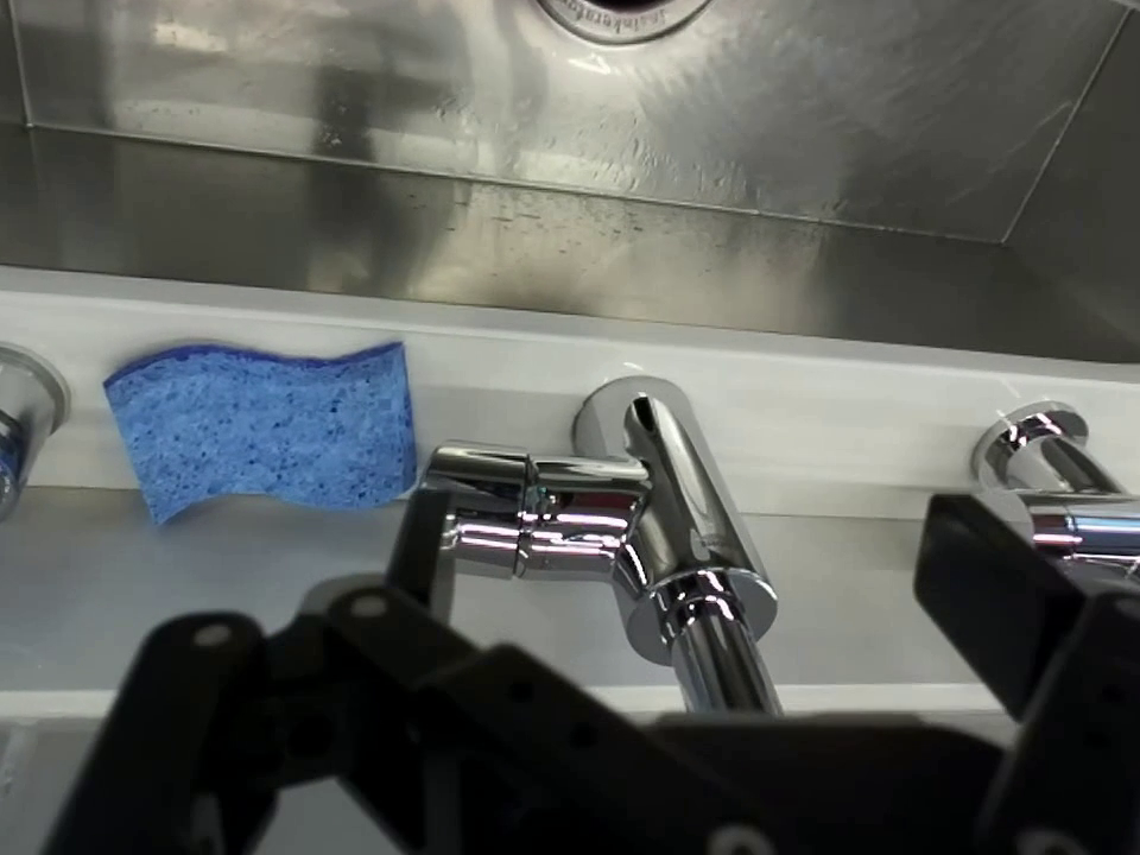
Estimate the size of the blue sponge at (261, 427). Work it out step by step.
Real span ≈ 10.6 cm
Endpoints: (123, 439), (411, 416)
Span in pixels = √((411 − 123)² + (439 − 416)²) = 289 px
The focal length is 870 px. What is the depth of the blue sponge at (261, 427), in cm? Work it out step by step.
Distance = focal length × real span / span in pixels = 870 × 10.6 / 289 = 31.9 cm
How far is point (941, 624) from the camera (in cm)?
15.3
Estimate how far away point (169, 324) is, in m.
0.322
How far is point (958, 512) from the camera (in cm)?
14.7
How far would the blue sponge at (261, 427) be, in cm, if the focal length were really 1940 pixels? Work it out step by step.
Distance = focal length × real span / span in pixels = 1940 × 10.6 / 289 = 71.2 cm
